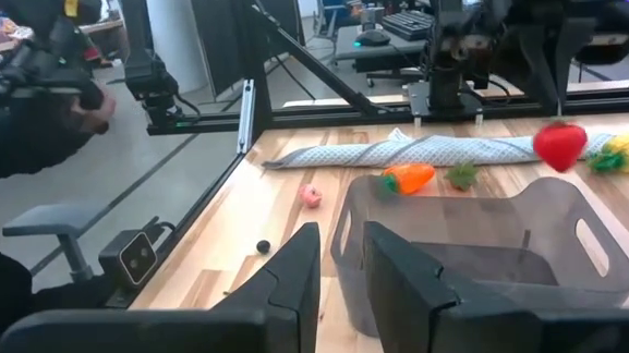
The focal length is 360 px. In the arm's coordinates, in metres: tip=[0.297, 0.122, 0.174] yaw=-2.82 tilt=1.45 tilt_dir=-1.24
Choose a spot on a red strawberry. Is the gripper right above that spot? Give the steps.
Red strawberry: at (559, 144)
Spot straight below the gripper: below the picture
Error right in the picture ≈ 0.193 m
Error up in the picture ≈ 0.178 m
Picture right, in the arm's axes = (cos(yaw), sin(yaw)) = (cos(-2.82), sin(-2.82)) = (-0.949, -0.316)
Picture up, in the arm's axes = (-sin(yaw), cos(yaw)) = (0.316, -0.949)
Move = error right × picture right + error up × picture up = 0.193 × (-0.949, -0.316) + 0.178 × (0.316, -0.949) = (-0.127, -0.230) m
Goal = tip + move = (0.297, 0.122) + (-0.127, -0.230) = (0.170, -0.108) m
Length of the move = √((-0.127)² + (-0.230)²) = 0.263 m
Lined up (within 0.02 m)? 0.263 ≥ 0.02, so no
